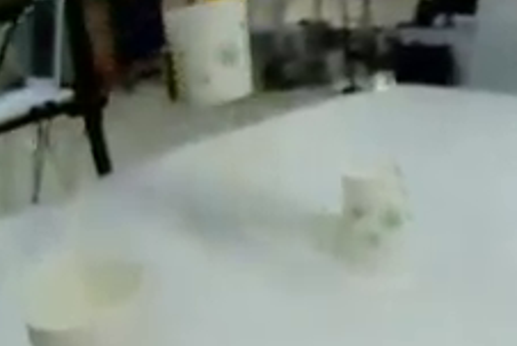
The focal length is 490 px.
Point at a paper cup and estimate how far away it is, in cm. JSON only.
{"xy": [209, 53], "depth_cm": 36.0}
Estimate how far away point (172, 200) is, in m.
0.626
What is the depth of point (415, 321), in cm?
34.7
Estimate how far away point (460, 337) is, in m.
0.322
